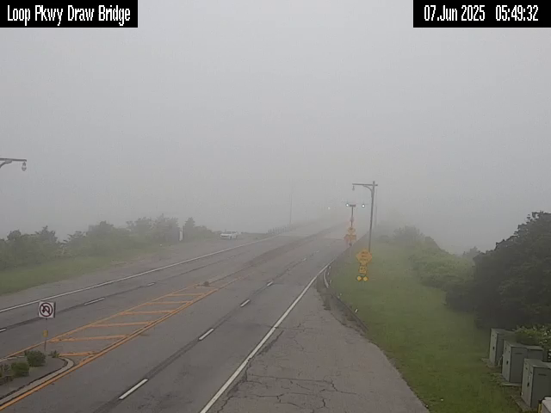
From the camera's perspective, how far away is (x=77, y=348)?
730 inches

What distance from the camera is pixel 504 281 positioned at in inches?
894

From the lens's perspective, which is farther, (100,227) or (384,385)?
(100,227)

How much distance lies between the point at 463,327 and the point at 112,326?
14924 millimetres

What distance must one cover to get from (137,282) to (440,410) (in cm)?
2444

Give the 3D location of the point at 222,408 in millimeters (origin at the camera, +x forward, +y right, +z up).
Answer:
(13312, -1274, -4857)

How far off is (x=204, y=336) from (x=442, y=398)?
9.60 m

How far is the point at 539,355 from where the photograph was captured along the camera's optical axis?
16109 mm

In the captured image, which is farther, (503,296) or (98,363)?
(503,296)

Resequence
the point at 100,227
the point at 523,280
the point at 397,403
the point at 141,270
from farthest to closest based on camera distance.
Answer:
the point at 100,227 > the point at 141,270 > the point at 523,280 > the point at 397,403

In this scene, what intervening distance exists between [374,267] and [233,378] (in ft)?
105

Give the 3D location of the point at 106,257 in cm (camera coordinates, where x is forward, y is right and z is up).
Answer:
(4569, -1397, -423)

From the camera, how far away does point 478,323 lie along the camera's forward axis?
78.3 feet

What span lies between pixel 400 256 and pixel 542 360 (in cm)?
4026

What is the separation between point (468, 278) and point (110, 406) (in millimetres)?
21371

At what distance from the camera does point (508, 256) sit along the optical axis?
24.1 m

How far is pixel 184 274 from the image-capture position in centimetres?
3922

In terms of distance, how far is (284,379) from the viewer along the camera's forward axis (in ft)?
52.7

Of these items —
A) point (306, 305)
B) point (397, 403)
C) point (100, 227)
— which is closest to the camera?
point (397, 403)

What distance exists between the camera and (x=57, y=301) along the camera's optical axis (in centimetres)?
2733

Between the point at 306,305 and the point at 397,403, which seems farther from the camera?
the point at 306,305

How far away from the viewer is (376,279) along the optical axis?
3931cm

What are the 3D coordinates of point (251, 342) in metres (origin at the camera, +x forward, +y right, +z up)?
(20.81, -0.89, -5.10)
